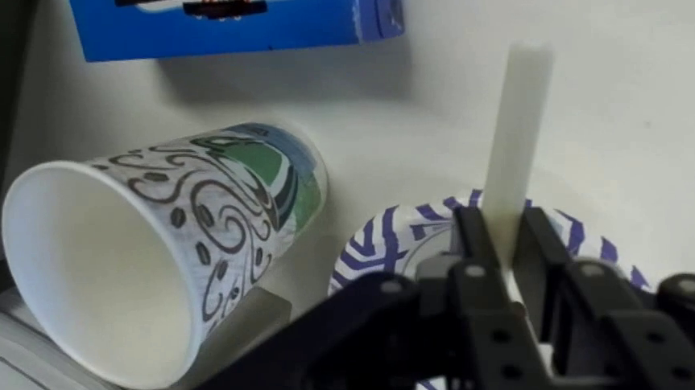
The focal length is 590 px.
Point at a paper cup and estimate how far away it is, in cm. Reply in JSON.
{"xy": [146, 231], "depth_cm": 19.1}
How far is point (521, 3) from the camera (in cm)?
22.9
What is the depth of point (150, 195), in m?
0.195
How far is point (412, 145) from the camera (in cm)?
27.0
